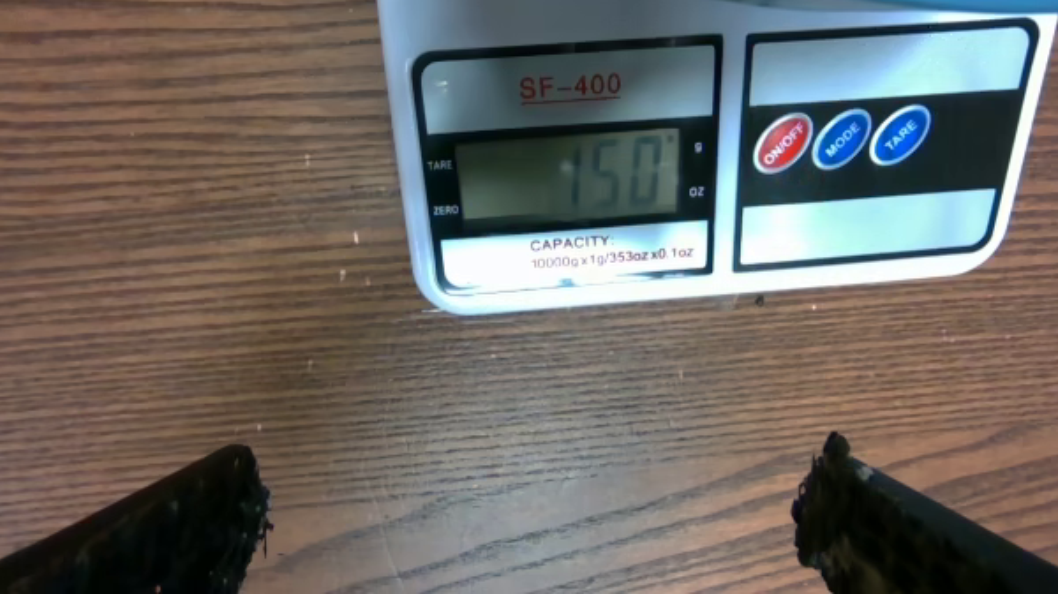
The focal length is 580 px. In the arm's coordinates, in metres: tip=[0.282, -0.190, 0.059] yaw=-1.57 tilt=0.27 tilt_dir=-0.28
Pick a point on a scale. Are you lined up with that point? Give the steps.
Scale: at (670, 143)
Going straight down, the gripper lands at: (523, 351)
Offset right in the picture ≈ 0.033 m
Offset up in the picture ≈ 0.057 m
Picture right, in the arm's axes = (cos(yaw), sin(yaw)) = (cos(-1.57), sin(-1.57)) = (0.001, -1.000)
Picture up, in the arm's axes = (-sin(yaw), cos(yaw)) = (1.000, 0.001)
Move = offset right × picture right + offset up × picture up = 0.033 × (0.001, -1.000) + 0.057 × (1.000, 0.001) = (0.057, -0.033) m
Target = tip + move = (0.282, -0.190) + (0.057, -0.033) = (0.339, -0.223) m
Distance to move = √(0.057² + (-0.033)²) = 0.066 m
Lined up (within 0.02 m)? 0.066 ≥ 0.02, so no
